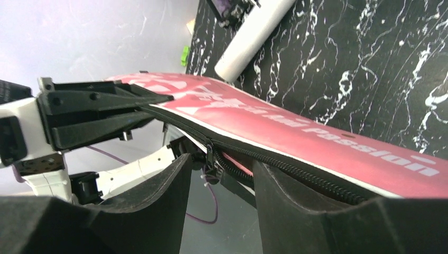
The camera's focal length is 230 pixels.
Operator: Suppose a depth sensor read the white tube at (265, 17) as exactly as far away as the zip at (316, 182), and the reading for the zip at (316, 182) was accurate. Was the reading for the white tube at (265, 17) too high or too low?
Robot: too low
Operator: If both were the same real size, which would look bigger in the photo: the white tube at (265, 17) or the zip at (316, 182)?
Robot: the zip
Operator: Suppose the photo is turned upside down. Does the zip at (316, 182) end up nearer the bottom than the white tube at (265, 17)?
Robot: no
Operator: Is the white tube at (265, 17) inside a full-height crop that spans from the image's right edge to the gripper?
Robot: yes
